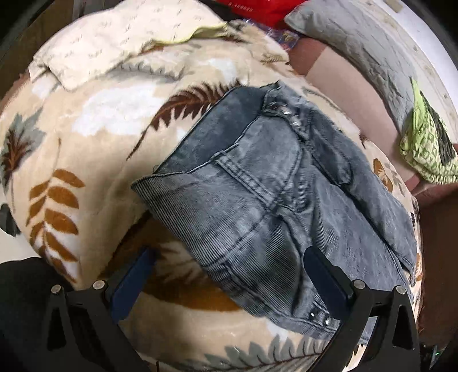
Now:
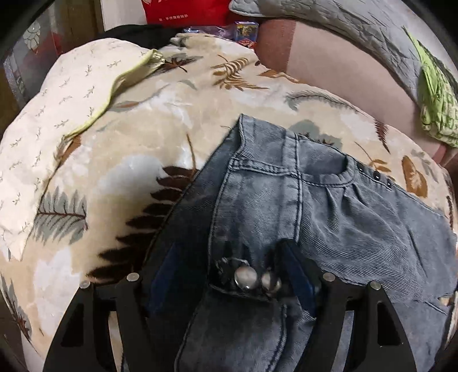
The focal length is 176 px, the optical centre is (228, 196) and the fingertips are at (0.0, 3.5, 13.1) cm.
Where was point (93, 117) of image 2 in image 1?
[175, 41]
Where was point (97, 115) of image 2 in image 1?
[178, 41]
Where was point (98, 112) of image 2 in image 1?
[179, 40]
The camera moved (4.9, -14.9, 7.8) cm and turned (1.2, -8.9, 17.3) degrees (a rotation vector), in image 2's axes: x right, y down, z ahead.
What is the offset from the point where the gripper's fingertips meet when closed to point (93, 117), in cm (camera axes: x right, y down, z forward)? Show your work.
Match in image 1: (175, 41)
Lens distortion: large, but it has little effect on this depth
Corrected for the turn = (175, 41) rotated by (-1.2, 8.9, -17.3) degrees = (164, 72)
Shift in x = 164 - 93 = 71 px
Pixels from centre = 164 - 228 = -64 px
Depth = (focal length × move right - pixels from centre × move ahead) / shift = (176 × 4.9 - (-64) × 7.8) / 71 = (862.4 - (-499.2)) / 71 = 1361.6 / 71 = 19.2 cm
Right of the camera ≈ -21.0 cm
Down from the camera ≈ -12.3 cm
From the fingertips = (right, down, depth) - fingertips = (-21.0, -12.3, 19.2) - (0.0, 3.5, 13.1) = (-21.0, -15.8, 6.1) cm
Would the fingertips close on that exact spot? no
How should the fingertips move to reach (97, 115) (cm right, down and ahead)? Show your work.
Match in image 1: (178, 41)
Lens distortion: large, but it has little effect on this depth
Corrected for the turn = (178, 41) rotated by (-1.2, 8.9, -17.3) degrees = (167, 71)
Shift in x = 167 - 97 = 70 px
Pixels from centre = 167 - 228 = -61 px
Depth = (focal length × move right - pixels from centre × move ahead) / shift = (176 × 4.9 - (-61) × 7.8) / 70 = (862.4 - (-475.8)) / 70 = 1338.2 / 70 = 19.1 cm
Right of the camera ≈ -19.9 cm
Down from the camera ≈ -12.4 cm
From the fingertips = (right, down, depth) - fingertips = (-19.9, -12.4, 19.1) - (0.0, 3.5, 13.1) = (-19.9, -15.9, 6.0) cm
Would the fingertips close on that exact spot? no
